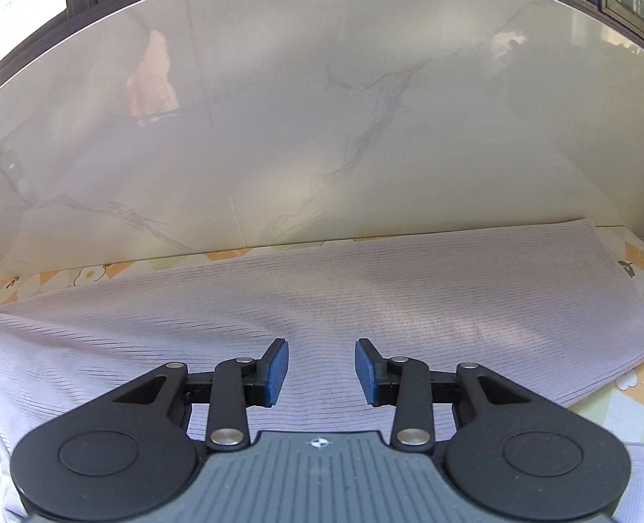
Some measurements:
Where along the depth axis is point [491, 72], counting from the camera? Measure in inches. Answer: approximately 8.0 inches
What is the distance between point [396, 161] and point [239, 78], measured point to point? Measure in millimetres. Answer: approximately 151 millimetres
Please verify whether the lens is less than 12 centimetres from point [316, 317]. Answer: no
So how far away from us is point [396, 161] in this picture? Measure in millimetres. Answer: approximately 269 millimetres
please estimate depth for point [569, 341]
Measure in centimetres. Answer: approximately 20.2 centimetres
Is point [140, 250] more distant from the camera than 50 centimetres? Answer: no
